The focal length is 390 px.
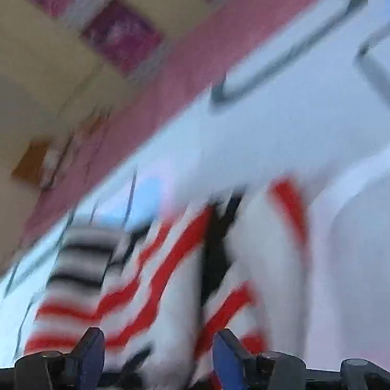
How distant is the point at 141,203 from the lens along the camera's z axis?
471 mm

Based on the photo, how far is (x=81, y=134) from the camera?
94.02 inches

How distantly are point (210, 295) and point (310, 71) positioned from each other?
0.24 m

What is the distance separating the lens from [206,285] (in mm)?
268

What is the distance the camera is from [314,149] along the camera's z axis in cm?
29.6

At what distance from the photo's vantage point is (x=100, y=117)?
2689 mm

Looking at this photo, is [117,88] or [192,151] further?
[117,88]

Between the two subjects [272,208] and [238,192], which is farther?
[238,192]

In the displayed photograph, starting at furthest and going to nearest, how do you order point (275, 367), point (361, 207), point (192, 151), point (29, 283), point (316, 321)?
point (29, 283), point (192, 151), point (361, 207), point (316, 321), point (275, 367)

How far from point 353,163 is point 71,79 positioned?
8.722 feet

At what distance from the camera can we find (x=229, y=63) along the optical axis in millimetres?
1234

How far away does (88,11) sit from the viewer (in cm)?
231.1

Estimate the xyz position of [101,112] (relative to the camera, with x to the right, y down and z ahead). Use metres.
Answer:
(-0.668, -0.616, 2.752)

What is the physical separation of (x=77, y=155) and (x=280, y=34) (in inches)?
72.36

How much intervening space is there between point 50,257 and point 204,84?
0.86 meters

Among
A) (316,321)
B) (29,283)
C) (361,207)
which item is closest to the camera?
(316,321)

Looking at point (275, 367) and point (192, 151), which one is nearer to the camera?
point (275, 367)

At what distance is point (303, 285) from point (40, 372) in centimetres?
18.1

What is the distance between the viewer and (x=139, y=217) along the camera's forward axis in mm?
448

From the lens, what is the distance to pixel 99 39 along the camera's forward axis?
7.999 feet

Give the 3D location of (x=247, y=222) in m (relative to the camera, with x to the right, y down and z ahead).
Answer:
(0.038, 0.020, 0.283)

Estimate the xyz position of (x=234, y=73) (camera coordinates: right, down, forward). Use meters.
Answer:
(0.054, -0.163, 0.504)

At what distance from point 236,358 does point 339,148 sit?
21.7 cm
